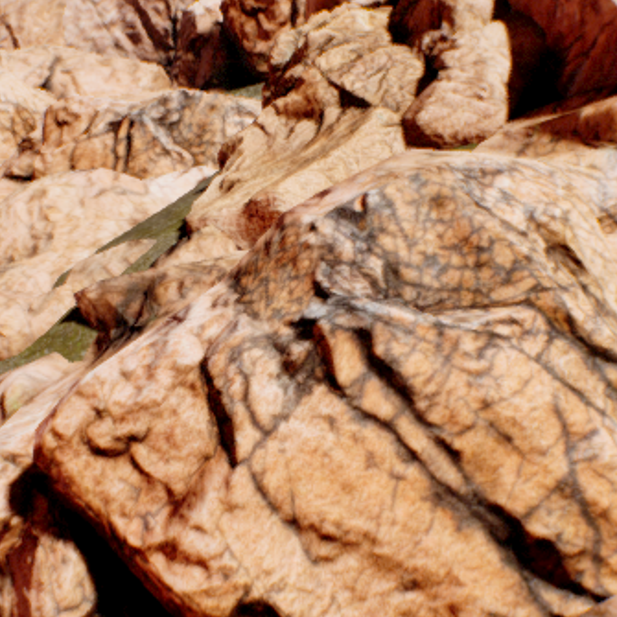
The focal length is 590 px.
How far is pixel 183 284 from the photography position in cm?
839

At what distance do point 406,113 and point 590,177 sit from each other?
347 centimetres

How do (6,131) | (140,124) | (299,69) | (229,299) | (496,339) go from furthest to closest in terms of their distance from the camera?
(6,131) > (140,124) > (299,69) > (229,299) > (496,339)

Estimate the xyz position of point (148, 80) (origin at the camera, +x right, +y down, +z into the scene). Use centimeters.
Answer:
(-1718, -2431, 6025)

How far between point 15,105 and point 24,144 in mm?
10512

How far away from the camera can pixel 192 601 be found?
15.5ft

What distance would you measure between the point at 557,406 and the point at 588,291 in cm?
146

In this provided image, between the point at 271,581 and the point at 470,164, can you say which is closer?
the point at 271,581

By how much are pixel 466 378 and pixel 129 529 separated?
3.15 m

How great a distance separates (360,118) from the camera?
34.6ft

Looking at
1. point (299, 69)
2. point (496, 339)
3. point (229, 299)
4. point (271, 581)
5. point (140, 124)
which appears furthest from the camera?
point (140, 124)

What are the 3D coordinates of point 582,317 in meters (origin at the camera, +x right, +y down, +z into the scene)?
(2.36, 0.07, 5.48)

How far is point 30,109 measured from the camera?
42.8m

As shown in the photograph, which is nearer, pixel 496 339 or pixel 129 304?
pixel 496 339

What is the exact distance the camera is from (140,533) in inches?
197

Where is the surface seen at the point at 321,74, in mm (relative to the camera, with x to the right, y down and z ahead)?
(193, -4543, 11365)

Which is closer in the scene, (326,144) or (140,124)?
(326,144)

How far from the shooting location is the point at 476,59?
10.0 meters

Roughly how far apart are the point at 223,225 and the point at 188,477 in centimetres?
559

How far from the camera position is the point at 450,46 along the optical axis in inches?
409

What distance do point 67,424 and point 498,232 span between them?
4338mm

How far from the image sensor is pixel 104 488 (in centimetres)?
528

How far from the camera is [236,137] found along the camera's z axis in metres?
11.7
